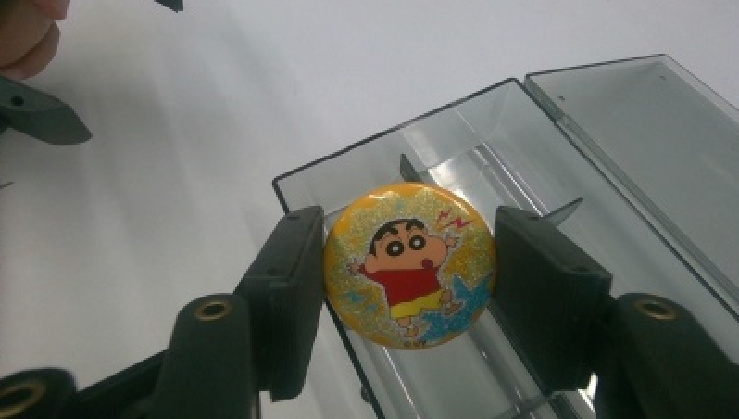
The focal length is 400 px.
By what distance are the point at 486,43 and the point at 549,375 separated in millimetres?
242

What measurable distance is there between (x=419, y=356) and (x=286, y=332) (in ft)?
0.394

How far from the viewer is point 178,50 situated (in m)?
0.276

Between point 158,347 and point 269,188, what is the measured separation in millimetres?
93

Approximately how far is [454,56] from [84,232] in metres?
0.240

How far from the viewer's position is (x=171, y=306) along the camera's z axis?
19.0cm

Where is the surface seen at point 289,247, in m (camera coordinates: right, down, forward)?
(-0.016, 0.007, 0.078)

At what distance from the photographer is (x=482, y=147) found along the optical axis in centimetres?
22.5

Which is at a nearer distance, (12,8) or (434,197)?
(434,197)

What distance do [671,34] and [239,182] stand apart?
0.288 metres

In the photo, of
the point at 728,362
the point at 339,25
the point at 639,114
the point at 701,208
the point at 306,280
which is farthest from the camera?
the point at 339,25

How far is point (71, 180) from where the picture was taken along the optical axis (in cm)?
22.7

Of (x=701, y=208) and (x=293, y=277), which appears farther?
(x=701, y=208)

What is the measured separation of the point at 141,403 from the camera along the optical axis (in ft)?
0.191

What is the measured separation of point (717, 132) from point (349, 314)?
249mm

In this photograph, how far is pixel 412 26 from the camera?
27.7 centimetres

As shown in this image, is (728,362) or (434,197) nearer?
(728,362)

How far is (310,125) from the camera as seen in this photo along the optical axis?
0.785 feet

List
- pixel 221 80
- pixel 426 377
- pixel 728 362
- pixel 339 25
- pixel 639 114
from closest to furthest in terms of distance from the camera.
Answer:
pixel 728 362, pixel 426 377, pixel 639 114, pixel 221 80, pixel 339 25

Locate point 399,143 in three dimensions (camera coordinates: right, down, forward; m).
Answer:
(0.014, -0.030, 0.186)

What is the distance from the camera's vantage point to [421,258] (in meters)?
0.083

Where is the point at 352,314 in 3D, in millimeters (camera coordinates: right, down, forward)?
(-4, 22, 86)

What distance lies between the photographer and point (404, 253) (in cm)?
8.3
